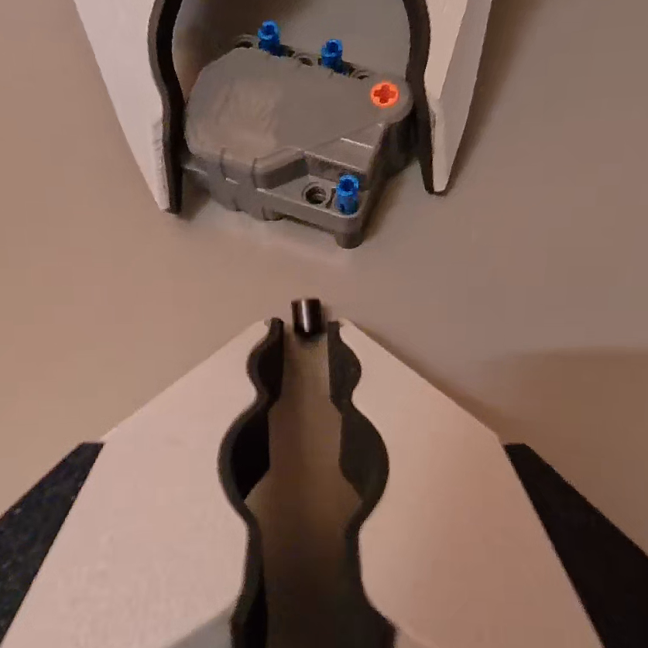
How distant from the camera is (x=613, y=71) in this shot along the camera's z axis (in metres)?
0.175

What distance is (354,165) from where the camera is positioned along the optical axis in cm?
14.4

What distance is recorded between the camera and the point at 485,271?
0.521 feet

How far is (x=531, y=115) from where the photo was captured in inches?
6.80

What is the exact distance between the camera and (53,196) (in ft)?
0.566

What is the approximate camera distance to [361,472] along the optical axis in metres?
0.104
